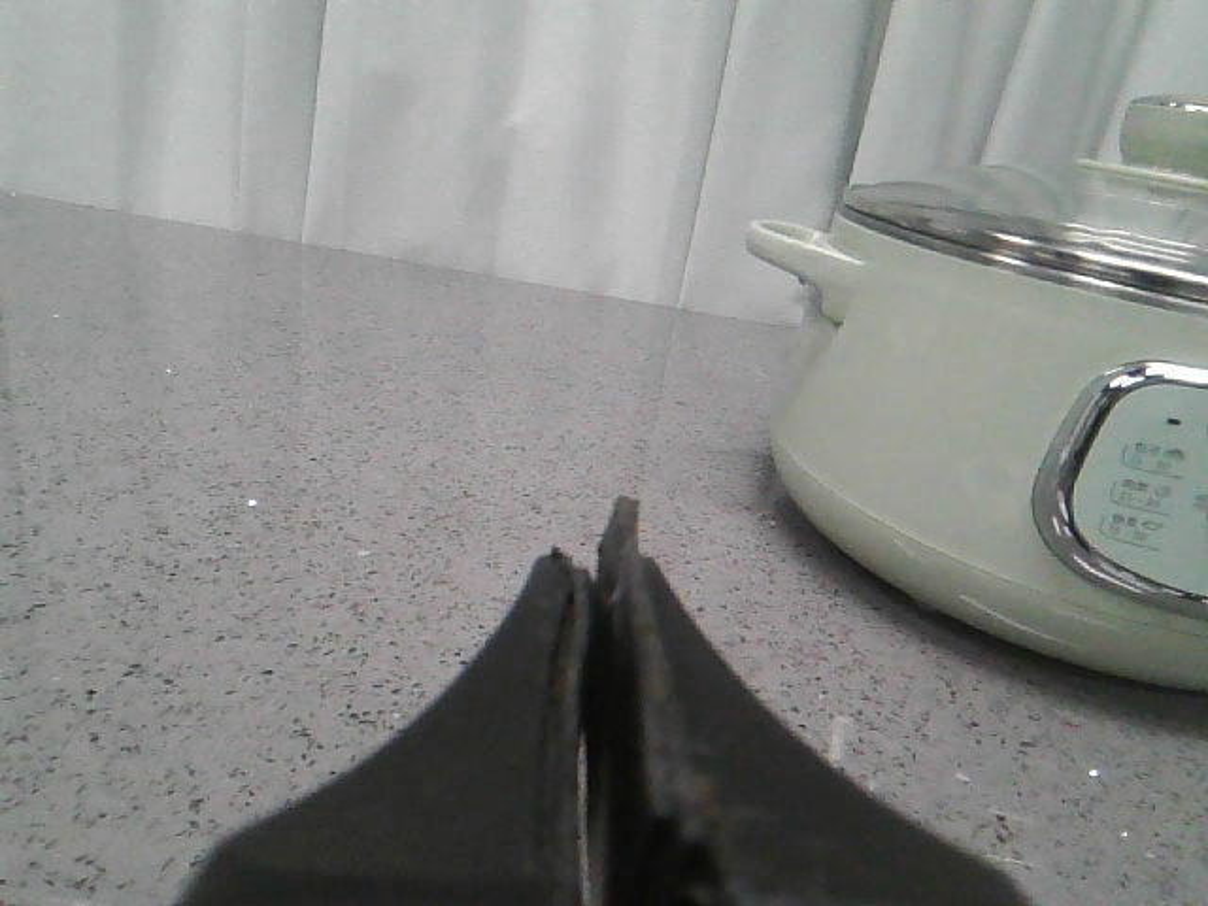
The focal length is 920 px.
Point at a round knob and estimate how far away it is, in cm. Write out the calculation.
Location: (1165, 133)
Edge pixels: (1163, 95), (1163, 170)
Size in the image = 170 - 95 = 75 px
Real size ≈ 2.7 cm
Distance = focal length · real size / size in the image = 920 · 2.7 / 75 = 33.1 cm
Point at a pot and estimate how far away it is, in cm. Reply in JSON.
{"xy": [1020, 435], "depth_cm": 29.3}
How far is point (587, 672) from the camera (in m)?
0.11
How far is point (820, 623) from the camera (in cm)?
32.4
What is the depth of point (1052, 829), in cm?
24.4
